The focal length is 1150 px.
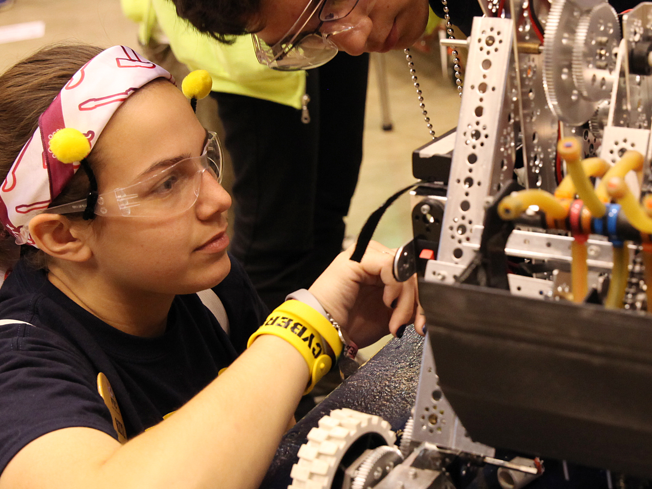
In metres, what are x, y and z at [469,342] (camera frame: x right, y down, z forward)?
(0.11, 0.07, 0.86)

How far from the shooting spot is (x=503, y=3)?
1093mm

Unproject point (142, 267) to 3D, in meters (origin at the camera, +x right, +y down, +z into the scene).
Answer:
(-0.21, 0.03, 1.36)

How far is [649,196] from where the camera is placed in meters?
0.85

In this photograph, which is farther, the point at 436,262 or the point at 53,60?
the point at 53,60

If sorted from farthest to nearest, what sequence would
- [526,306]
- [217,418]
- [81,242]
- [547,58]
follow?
[81,242], [217,418], [547,58], [526,306]

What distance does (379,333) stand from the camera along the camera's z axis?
1.41 metres

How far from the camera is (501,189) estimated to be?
95 cm

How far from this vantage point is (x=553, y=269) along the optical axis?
1.00 m

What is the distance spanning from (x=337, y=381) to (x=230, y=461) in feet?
4.36

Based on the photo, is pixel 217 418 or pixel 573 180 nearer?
pixel 573 180

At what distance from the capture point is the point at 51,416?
1125 mm

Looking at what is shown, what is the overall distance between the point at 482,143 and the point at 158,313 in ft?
1.89

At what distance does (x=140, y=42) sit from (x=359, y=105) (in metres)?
0.46

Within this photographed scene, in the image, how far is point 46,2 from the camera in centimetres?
612

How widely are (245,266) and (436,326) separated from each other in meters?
1.34

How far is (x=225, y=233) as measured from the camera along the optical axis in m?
1.42

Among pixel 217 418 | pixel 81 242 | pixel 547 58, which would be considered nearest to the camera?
pixel 547 58

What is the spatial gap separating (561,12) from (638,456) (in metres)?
0.38

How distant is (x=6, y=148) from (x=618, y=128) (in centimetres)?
72

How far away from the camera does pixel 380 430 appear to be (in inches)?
43.6

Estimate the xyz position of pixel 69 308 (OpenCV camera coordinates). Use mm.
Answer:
(-288, 73, 1358)

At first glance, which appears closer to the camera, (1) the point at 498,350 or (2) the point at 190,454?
(1) the point at 498,350
